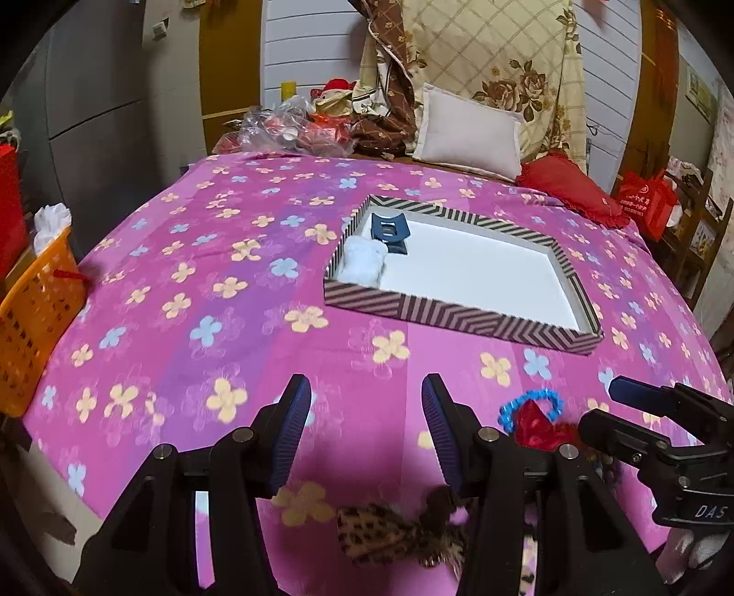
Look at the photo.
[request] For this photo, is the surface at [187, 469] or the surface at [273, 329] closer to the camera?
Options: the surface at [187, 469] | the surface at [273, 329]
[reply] the surface at [187, 469]
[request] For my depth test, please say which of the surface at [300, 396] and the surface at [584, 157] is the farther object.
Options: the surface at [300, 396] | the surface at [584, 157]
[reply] the surface at [584, 157]
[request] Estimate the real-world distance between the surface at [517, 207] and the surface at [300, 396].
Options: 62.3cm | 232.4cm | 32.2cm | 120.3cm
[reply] 62.3cm
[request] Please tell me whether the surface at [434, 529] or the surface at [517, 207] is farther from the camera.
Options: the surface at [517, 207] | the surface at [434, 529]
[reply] the surface at [517, 207]
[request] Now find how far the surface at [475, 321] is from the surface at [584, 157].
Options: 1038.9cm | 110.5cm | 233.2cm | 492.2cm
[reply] 110.5cm
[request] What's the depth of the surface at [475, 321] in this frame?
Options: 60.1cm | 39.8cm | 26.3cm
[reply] 26.3cm
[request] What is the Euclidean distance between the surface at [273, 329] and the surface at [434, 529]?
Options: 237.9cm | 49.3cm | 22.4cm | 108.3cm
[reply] 22.4cm
